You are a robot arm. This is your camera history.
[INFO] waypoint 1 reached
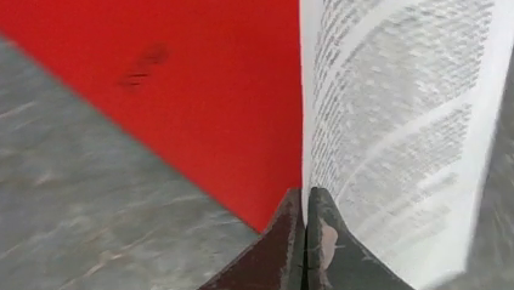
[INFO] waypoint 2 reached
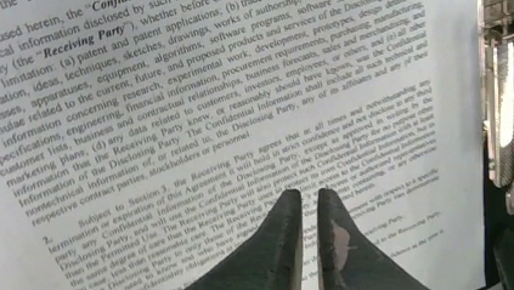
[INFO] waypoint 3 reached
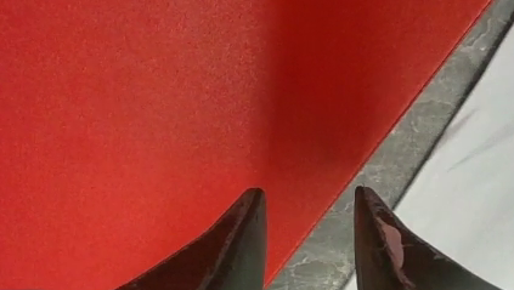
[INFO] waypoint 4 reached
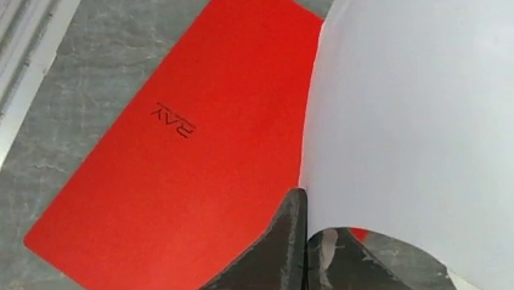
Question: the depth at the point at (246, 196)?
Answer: 45.0 cm

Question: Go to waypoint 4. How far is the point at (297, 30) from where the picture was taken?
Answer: 48.0 cm

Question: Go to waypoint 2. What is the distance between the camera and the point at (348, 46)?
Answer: 19.7 cm

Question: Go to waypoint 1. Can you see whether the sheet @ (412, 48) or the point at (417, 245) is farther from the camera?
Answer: The point at (417, 245)

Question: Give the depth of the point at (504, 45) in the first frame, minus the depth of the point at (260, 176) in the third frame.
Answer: 2.6 cm

